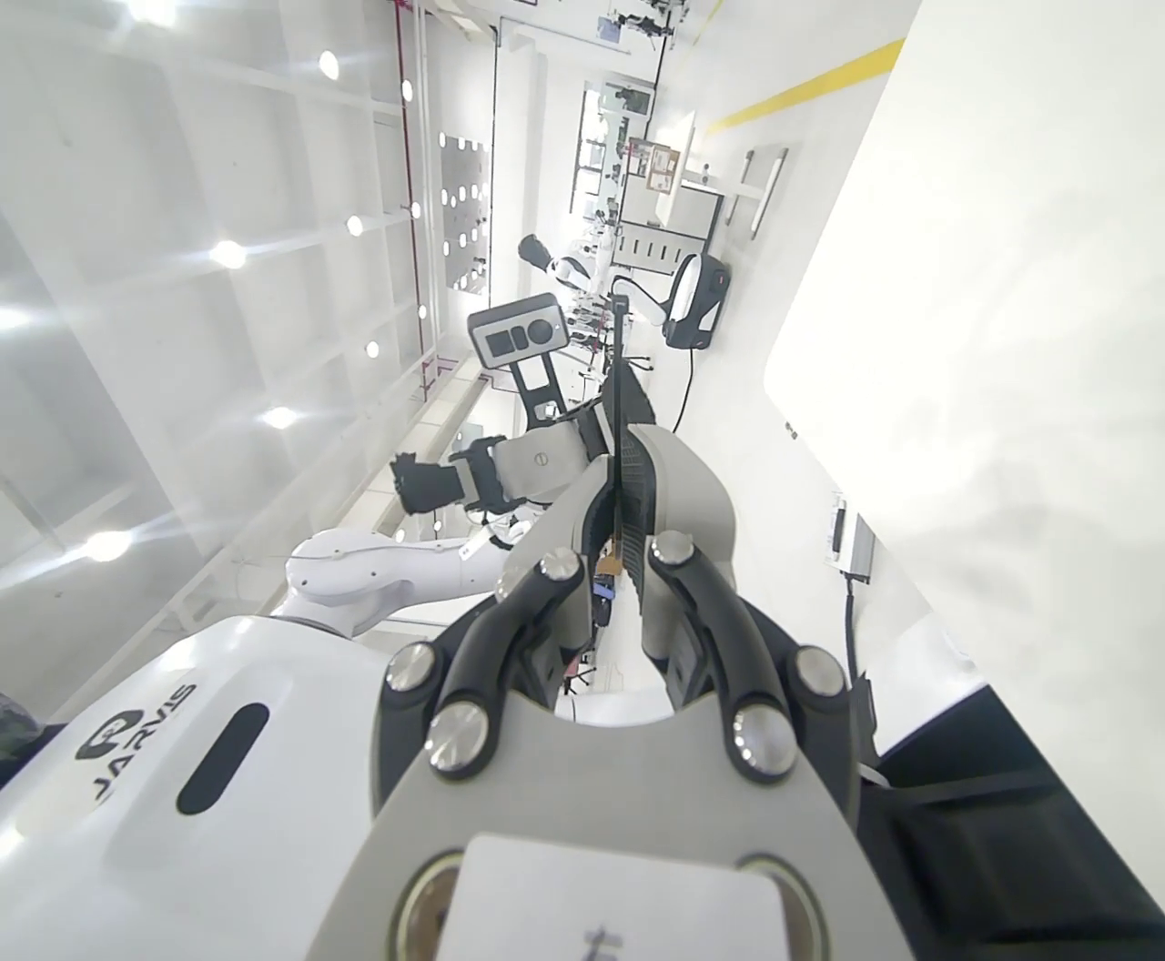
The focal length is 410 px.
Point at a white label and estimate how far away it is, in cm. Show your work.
Position in the image: (523, 899)
Edge pixels: (454, 897), (779, 897)
Size in pixels = 779 - 454 = 325 px
Physical size ~ 3.5 cm
Depth = focal length * physical size / size in pixels = 410 * 3.5 / 325 = 4.4 cm
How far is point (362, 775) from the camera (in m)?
0.325
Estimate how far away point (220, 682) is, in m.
0.332
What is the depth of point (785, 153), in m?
2.271
